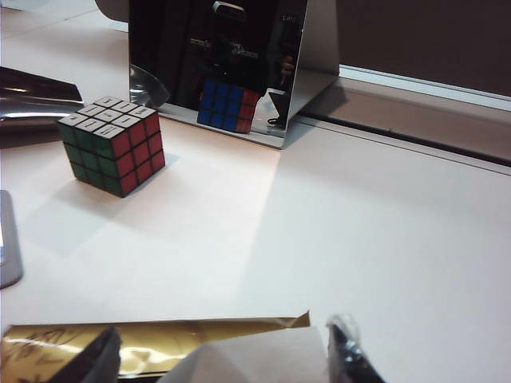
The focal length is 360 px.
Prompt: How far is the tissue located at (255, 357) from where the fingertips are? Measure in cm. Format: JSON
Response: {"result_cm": 1.6}

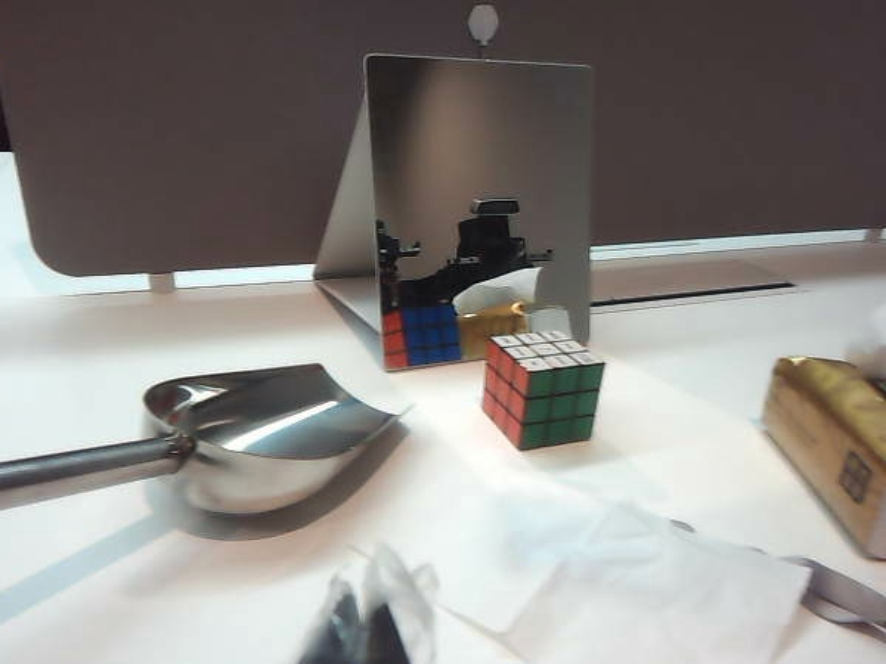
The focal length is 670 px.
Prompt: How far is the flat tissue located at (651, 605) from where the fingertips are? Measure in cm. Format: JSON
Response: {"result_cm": 26.8}

